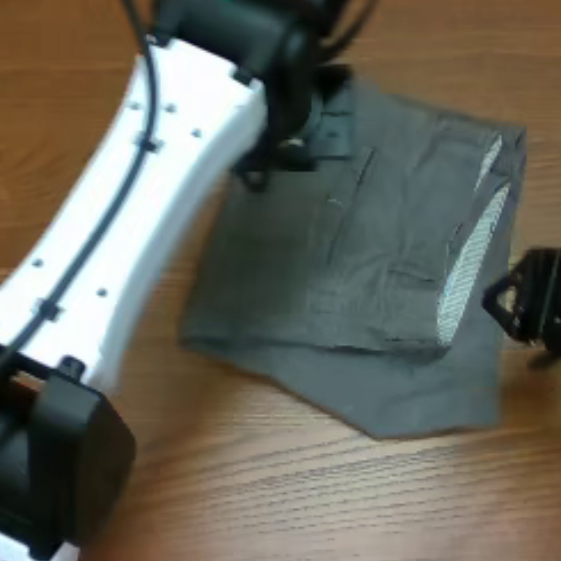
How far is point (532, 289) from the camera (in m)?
0.722
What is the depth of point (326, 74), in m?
0.713
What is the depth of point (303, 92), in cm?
58.2
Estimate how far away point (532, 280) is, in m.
0.722
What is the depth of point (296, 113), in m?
0.643
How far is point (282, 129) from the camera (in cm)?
65.6
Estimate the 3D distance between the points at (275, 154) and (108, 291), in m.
0.257
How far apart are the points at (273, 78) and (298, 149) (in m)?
0.158
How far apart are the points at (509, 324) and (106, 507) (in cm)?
32.7
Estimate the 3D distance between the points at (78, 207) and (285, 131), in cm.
20.2
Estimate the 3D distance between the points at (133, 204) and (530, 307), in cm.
33.2
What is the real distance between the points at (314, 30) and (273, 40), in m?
0.035
